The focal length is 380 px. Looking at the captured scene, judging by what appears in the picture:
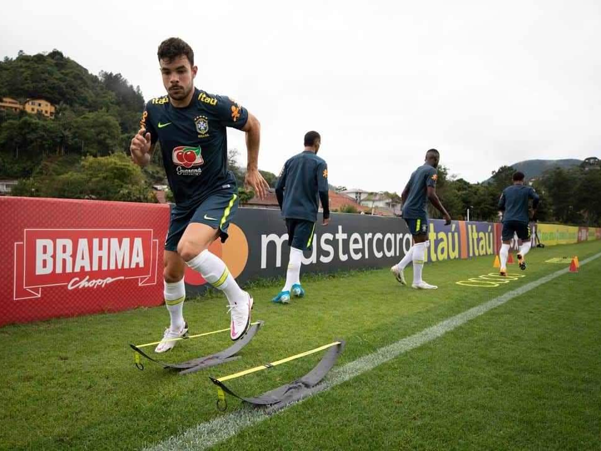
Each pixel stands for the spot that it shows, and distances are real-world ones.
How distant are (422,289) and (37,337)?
17.4 ft

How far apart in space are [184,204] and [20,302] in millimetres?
2274

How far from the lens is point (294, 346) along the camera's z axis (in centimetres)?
321

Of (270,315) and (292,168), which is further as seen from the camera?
(292,168)

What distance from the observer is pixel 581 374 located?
2.56 meters

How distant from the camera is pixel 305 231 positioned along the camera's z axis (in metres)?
5.51

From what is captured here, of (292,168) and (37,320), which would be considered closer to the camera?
(37,320)

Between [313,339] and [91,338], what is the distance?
6.62ft

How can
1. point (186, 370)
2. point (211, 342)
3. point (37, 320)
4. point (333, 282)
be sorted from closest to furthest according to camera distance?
1. point (186, 370)
2. point (211, 342)
3. point (37, 320)
4. point (333, 282)

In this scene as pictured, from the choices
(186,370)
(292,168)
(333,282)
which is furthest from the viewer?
(333,282)

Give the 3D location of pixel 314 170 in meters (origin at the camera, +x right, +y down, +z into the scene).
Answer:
(0.21, -0.80, 5.53)

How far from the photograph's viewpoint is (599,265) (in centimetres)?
1117

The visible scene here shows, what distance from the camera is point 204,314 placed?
4.53m

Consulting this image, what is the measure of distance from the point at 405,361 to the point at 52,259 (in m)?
3.80

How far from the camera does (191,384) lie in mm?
2412

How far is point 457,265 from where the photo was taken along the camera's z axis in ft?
35.0

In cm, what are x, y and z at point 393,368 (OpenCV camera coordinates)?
(66, 101, 266)

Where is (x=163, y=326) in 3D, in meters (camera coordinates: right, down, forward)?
(-1.42, 1.05, 4.02)

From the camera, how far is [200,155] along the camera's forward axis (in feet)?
9.99

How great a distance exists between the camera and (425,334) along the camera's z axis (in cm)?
354

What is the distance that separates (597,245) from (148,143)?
31249mm

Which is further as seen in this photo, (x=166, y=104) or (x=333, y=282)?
(x=333, y=282)

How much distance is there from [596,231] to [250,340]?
57.0 meters
